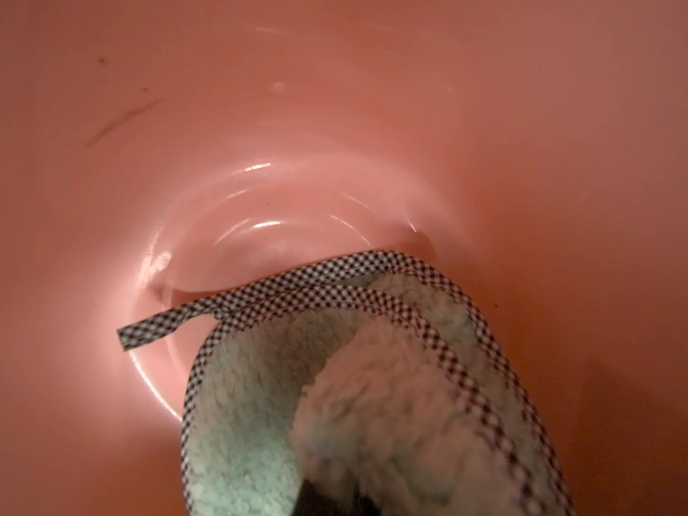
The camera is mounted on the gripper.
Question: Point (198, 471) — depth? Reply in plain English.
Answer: The range from the camera to point (198, 471) is 8.8 cm.

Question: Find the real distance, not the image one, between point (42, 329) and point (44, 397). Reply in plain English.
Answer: Measured in 3D, the distance from point (42, 329) to point (44, 397) is 2.0 cm.

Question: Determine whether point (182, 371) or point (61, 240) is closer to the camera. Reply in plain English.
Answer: Of point (182, 371) and point (61, 240), the one in front from the camera's view is point (61, 240).

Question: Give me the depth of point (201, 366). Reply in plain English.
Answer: From where the picture was taken, point (201, 366) is about 9.6 cm away.

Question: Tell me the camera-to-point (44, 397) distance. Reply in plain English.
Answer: Seen from the camera, point (44, 397) lies at a depth of 9.7 cm.

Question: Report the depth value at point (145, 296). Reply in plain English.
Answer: Along the camera's viewing axis, point (145, 296) is 11.0 cm out.

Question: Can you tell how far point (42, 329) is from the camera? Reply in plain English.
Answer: Seen from the camera, point (42, 329) lies at a depth of 9.4 cm.

